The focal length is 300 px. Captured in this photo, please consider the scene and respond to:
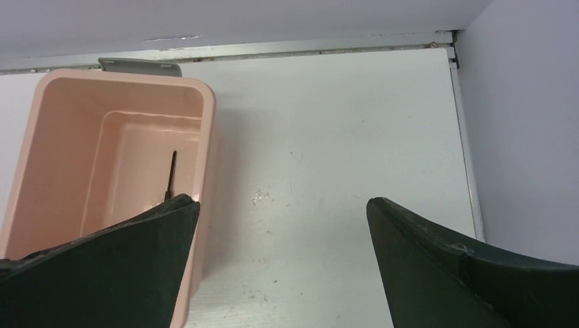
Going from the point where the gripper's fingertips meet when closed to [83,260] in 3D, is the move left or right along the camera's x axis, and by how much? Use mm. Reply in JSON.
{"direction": "left", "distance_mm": 46}

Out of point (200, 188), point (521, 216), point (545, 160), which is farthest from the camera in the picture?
point (521, 216)

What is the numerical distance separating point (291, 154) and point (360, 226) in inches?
6.12

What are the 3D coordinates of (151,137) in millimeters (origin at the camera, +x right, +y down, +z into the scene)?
(-220, -42, 481)

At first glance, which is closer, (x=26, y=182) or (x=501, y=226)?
(x=26, y=182)

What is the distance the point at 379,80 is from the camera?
1.617 ft

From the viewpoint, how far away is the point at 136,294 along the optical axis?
0.295ft

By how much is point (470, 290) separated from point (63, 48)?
64.9 centimetres

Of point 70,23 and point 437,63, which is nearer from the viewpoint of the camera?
point 70,23

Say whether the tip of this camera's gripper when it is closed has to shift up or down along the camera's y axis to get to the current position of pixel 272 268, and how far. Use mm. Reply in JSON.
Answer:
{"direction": "down", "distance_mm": 141}

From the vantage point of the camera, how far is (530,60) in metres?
0.379

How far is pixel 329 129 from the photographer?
48.1cm

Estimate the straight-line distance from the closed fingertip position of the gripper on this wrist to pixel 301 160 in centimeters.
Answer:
32.7

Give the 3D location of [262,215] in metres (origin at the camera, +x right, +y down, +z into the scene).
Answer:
(-0.038, 0.081, 0.462)

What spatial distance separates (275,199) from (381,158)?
0.180m

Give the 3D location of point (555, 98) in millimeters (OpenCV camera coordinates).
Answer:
(319, -78, 348)

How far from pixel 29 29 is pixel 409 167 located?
61.9 cm

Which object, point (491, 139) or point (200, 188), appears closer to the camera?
point (200, 188)

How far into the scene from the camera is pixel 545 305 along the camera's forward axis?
0.051 meters

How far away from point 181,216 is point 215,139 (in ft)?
1.100

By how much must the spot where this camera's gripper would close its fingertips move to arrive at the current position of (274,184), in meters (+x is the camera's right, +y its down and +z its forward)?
(-0.017, 0.015, 0.320)

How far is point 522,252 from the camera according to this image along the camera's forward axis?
409 mm

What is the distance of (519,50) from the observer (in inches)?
15.62

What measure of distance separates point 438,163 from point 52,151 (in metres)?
0.547

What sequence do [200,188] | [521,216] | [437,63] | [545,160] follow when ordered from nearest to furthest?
[200,188], [545,160], [521,216], [437,63]

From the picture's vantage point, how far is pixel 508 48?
0.417 metres

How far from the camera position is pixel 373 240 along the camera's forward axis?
0.462 feet
